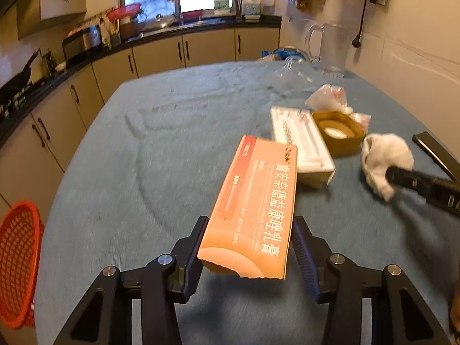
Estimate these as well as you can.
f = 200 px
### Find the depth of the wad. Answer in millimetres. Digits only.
165

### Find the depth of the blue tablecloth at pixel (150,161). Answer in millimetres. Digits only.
216

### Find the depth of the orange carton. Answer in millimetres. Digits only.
114

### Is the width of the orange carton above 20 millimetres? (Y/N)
Y

